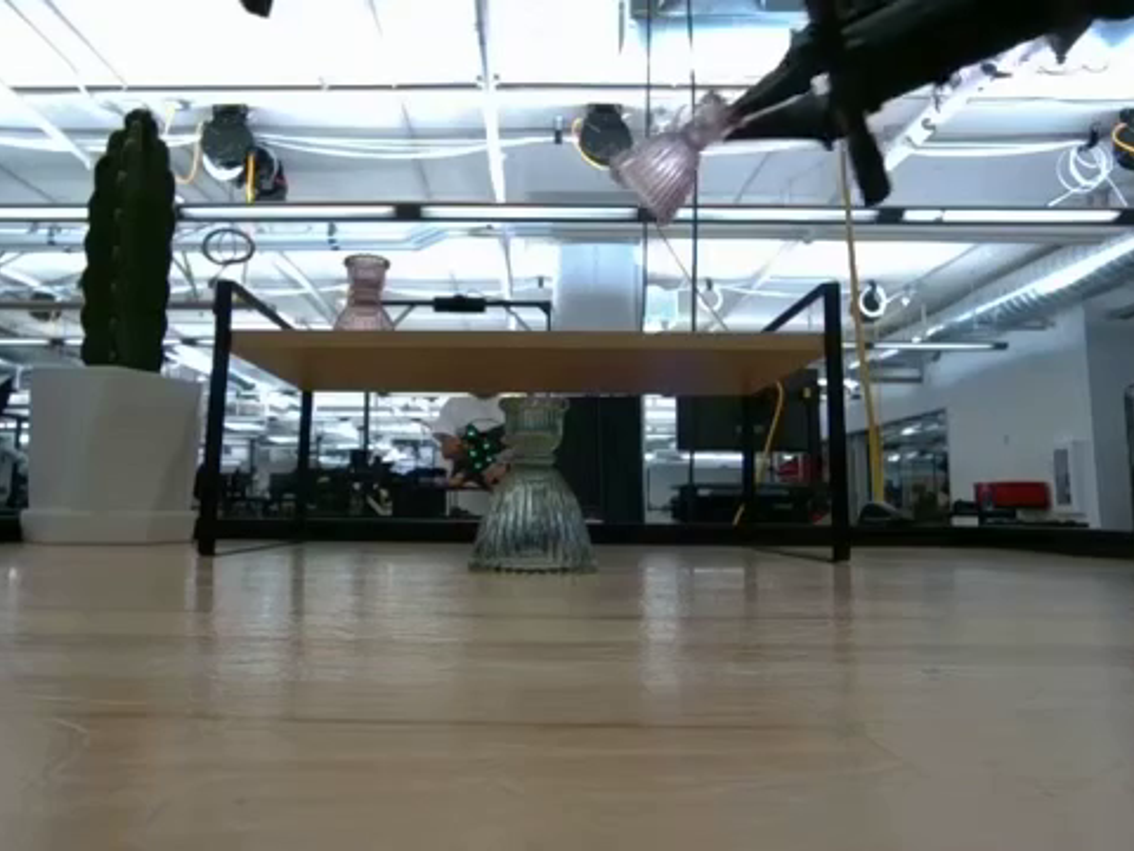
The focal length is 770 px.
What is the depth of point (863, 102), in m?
0.516
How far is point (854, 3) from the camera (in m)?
0.540
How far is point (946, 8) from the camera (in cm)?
47.5
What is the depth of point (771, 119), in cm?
54.2
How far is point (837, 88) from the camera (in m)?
0.533
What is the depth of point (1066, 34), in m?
0.451
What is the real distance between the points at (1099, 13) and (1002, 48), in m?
0.060
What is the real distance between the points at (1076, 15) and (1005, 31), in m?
0.035
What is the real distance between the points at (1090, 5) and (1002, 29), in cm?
4.4
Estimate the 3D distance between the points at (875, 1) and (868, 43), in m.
0.048
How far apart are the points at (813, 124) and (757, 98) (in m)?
0.043
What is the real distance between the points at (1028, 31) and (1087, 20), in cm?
3.0
